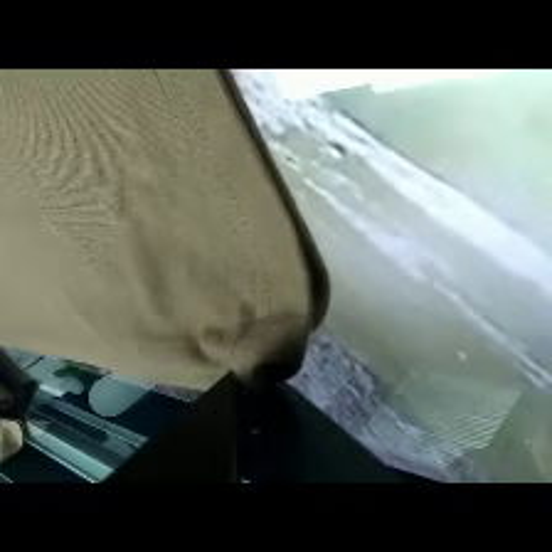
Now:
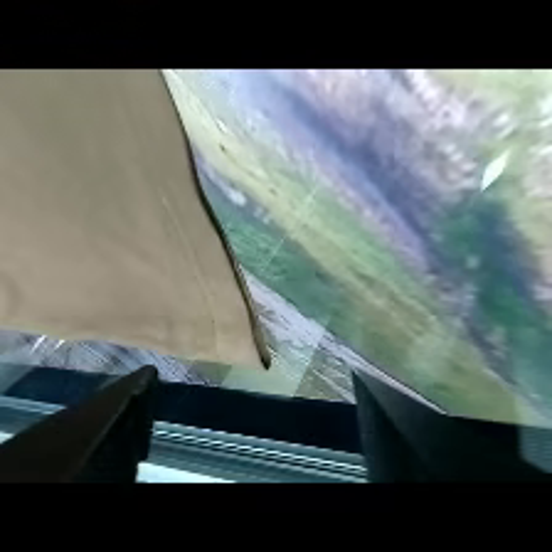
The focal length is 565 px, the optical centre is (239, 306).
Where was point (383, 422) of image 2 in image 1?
on the gripper
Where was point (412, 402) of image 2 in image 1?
on the gripper
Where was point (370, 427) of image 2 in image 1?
on the gripper
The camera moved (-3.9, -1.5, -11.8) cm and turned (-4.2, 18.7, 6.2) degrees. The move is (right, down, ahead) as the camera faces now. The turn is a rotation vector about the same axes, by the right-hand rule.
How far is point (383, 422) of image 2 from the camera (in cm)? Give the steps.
In image 1: it moves with the camera, so can't triangulate
Estimated depth ~ 13.4 cm
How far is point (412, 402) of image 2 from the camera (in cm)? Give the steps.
In image 1: it moves with the camera, so can't triangulate
Estimated depth ~ 13.0 cm
